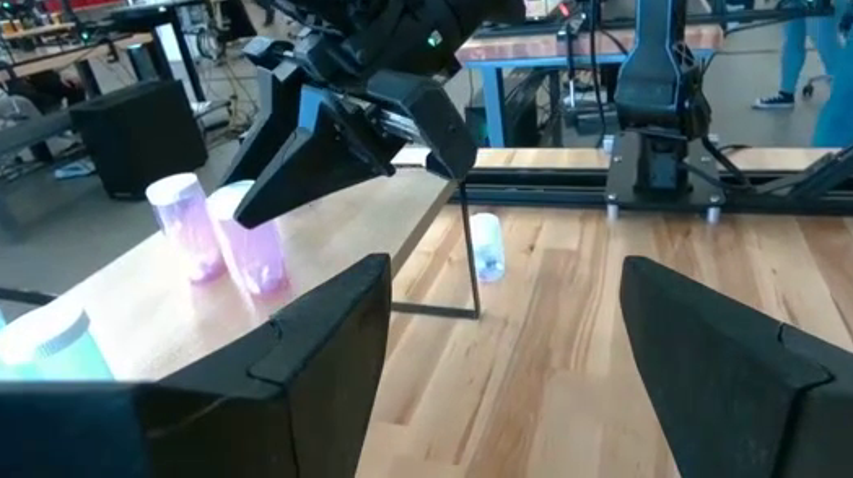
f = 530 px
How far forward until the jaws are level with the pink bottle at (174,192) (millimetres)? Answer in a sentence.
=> The fingertips would draw level with the pink bottle at (174,192) after a forward move of 182 millimetres.
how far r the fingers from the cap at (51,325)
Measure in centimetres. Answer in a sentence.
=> The cap at (51,325) lies roughly 18 centimetres from the fingertips.
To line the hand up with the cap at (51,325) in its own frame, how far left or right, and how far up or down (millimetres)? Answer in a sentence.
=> The sideways and vertical offset from the gripper's axis to the cap at (51,325) is 160 millimetres left and 54 millimetres down.
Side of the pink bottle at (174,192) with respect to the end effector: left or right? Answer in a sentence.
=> From the hand's current position, the pink bottle at (174,192) is to the left.
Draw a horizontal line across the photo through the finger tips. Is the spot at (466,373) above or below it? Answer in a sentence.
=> The spot at (466,373) appears below the finger tips in the photo.
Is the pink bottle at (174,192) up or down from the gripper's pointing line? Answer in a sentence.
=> For pointing at the pink bottle at (174,192), the required vertical shift in gripper coordinates is down.
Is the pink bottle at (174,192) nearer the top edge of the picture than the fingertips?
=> Yes.
